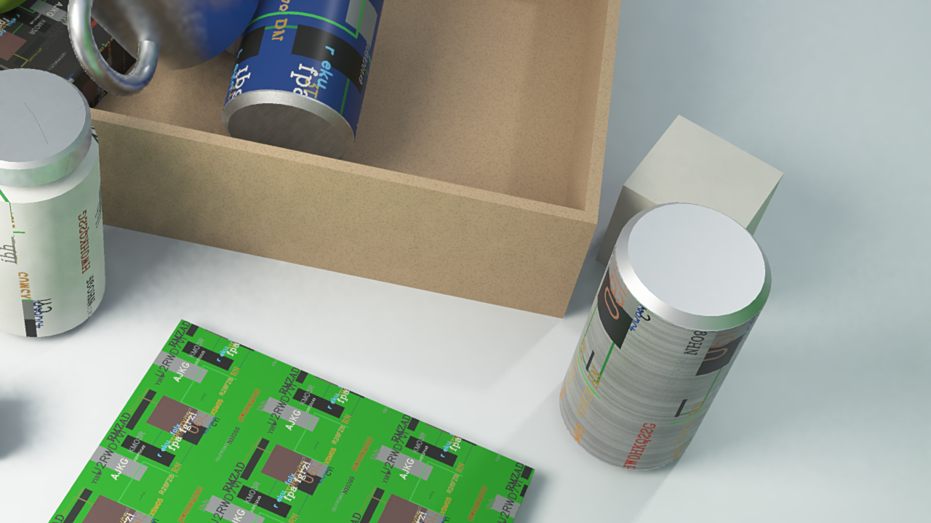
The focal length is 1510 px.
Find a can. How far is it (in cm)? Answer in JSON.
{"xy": [662, 333], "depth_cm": 61.1}
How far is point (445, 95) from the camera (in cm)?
82.0
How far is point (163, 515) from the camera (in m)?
0.637
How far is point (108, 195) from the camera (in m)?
0.717
